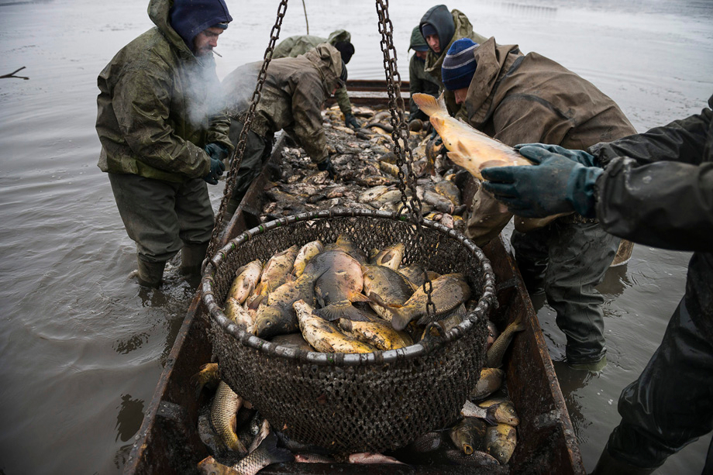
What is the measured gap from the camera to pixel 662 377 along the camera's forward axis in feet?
6.49

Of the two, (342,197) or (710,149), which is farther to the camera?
(342,197)

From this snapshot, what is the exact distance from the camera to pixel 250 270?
300 centimetres

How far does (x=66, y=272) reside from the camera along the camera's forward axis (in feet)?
15.8

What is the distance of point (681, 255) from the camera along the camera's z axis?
532cm

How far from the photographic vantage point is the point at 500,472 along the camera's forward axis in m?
2.25

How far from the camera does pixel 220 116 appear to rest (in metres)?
4.36

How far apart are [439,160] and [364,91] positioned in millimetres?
4782

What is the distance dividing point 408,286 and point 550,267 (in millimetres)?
1262

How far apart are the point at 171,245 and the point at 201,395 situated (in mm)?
1789

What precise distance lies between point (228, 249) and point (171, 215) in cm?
137

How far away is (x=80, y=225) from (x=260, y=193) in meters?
2.80

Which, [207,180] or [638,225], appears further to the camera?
[207,180]

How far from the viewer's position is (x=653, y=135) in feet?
7.92

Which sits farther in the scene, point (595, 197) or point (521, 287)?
point (521, 287)

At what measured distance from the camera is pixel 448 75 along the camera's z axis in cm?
351

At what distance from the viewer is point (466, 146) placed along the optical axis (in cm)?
231

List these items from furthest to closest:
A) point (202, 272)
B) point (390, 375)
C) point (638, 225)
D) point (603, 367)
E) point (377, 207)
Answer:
point (377, 207), point (603, 367), point (202, 272), point (390, 375), point (638, 225)

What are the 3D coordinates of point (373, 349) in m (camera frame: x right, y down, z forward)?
(0.09, 0.61, 2.25)

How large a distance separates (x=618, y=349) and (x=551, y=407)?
2.07 metres

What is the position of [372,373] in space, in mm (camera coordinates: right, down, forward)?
(76, 647, 1973)

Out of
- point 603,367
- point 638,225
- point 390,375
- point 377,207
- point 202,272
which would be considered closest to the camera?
point 638,225

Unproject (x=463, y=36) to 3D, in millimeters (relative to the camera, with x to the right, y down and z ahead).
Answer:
(1605, -3035, 6230)
